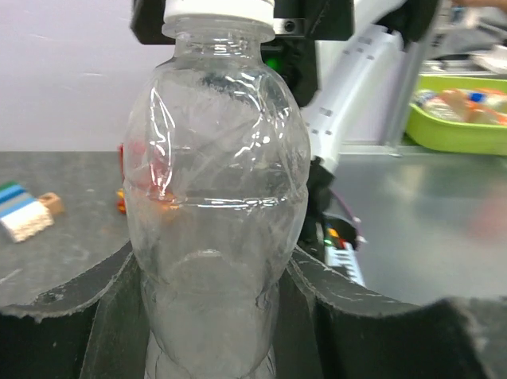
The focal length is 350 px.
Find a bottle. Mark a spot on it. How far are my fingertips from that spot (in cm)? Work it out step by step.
Where the fingertips would meet: at (211, 232), depth: about 14.9 cm
Bottle: at (216, 172), depth: about 8.3 cm
Forward = object depth - fingertip depth = 8.3 - 14.9 = -6.6 cm
Right of the fingertips: about 0.2 cm
Down from the fingertips: about -2.3 cm
Straight-line distance = sqrt(forward^2 + right^2 + down^2) = sqrt((-6.6)^2 + 0.2^2 + (-2.3)^2) = 7.0 cm
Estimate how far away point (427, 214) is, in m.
0.595
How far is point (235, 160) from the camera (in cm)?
8.4
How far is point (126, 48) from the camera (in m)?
0.686
